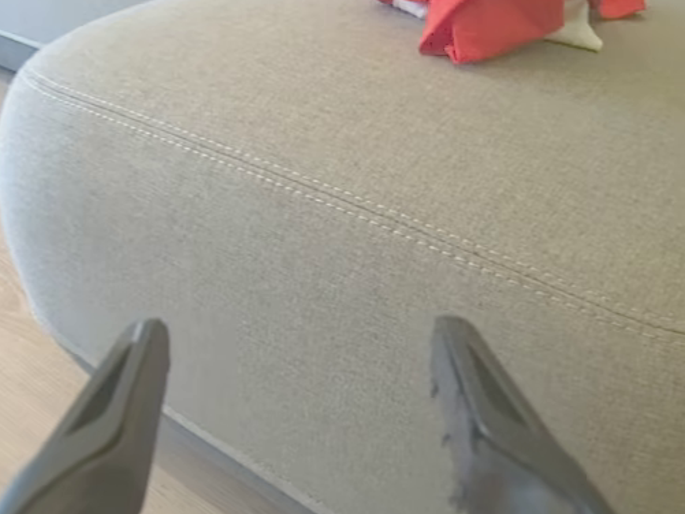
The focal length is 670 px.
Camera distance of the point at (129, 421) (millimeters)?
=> 88 millimeters
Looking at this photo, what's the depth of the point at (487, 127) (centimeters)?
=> 36.2 centimeters
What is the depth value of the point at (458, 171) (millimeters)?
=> 342 millimeters
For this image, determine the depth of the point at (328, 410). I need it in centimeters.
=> 38.7 centimeters
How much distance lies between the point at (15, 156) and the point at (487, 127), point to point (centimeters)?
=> 33.5 centimeters
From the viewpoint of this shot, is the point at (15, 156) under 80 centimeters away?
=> Yep
